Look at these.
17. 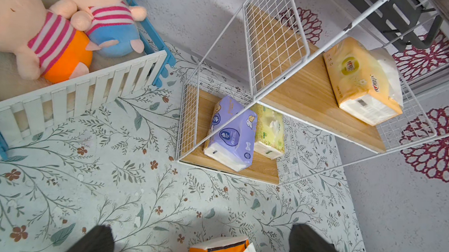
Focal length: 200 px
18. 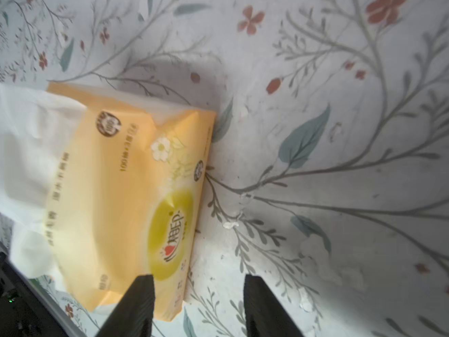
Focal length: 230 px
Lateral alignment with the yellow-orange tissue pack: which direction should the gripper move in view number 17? right
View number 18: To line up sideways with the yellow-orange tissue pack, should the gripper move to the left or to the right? left
